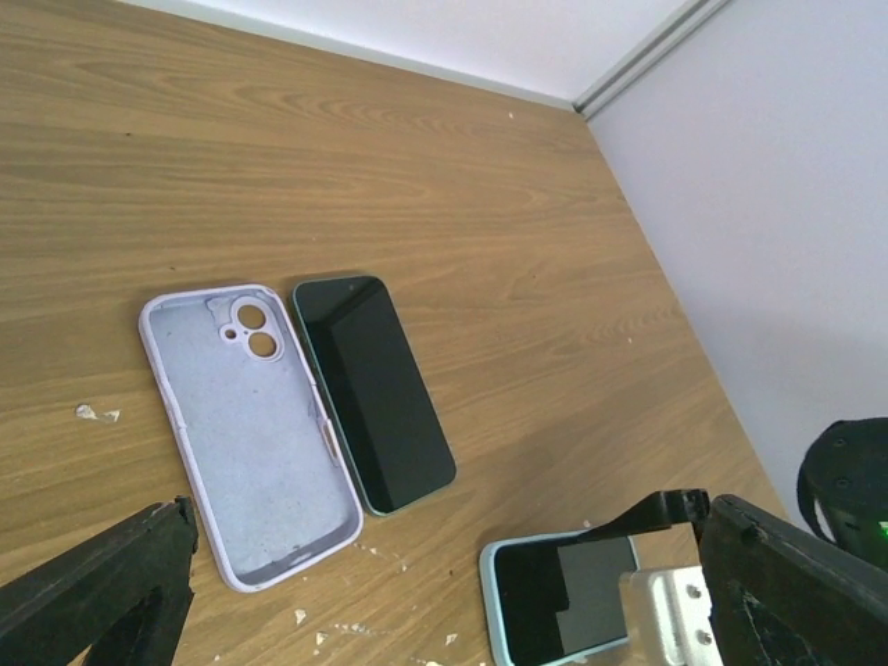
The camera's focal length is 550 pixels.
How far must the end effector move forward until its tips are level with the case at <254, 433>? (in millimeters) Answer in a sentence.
In the pointing direction, the distance still to close between the jaws and the case at <254, 433> is 161 mm.
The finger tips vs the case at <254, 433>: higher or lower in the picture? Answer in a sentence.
The finger tips are lower in the picture.
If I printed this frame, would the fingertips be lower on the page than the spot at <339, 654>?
No.
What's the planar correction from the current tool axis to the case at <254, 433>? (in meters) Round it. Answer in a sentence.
The in-plane displacement from the gripper axis to the case at <254, 433> amounts to 0.10 m to the left and 0.09 m down.
